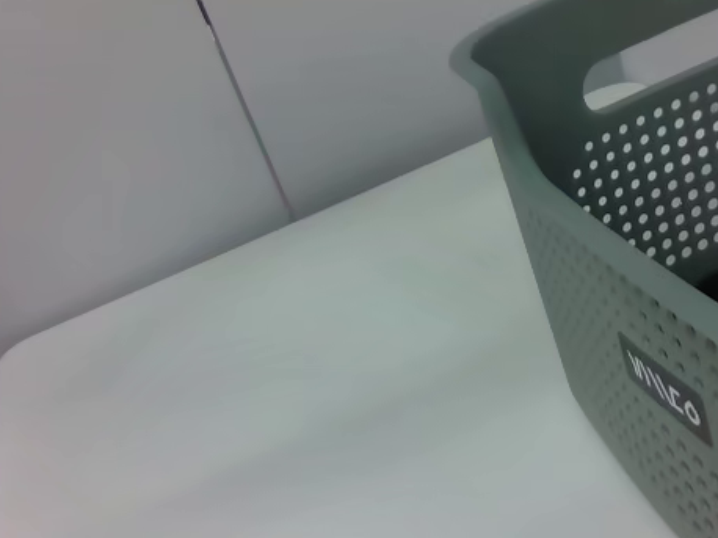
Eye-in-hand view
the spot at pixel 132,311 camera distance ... 77.3 cm
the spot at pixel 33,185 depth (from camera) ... 77.8 cm
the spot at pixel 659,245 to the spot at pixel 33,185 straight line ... 50.1 cm
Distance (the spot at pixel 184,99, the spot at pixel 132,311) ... 17.6 cm
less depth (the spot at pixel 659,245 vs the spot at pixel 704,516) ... The spot at pixel 704,516
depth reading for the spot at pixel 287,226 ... 85.0 cm
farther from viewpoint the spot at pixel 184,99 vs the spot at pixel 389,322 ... The spot at pixel 184,99
